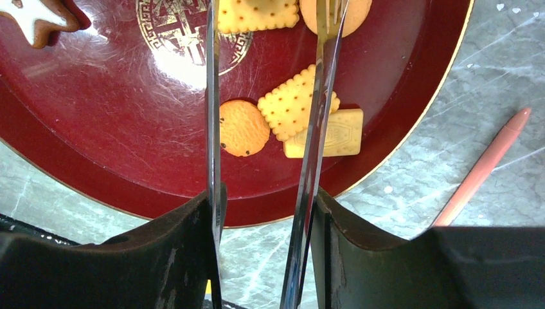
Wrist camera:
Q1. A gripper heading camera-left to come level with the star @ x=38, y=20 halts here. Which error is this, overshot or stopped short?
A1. stopped short

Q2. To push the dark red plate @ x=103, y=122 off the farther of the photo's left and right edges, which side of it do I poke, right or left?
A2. left

